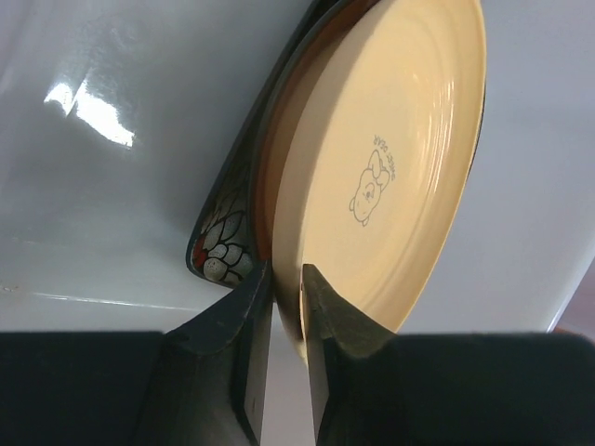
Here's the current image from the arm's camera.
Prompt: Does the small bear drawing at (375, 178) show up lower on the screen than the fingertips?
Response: No.

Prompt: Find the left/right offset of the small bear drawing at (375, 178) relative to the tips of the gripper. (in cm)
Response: 4.4 cm right to line up with the small bear drawing at (375, 178).

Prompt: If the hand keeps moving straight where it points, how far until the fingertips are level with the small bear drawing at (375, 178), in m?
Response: Something like 0.054 m.

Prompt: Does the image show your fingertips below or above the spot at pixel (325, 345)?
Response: The fingertips appear above the spot at pixel (325, 345) in the image.

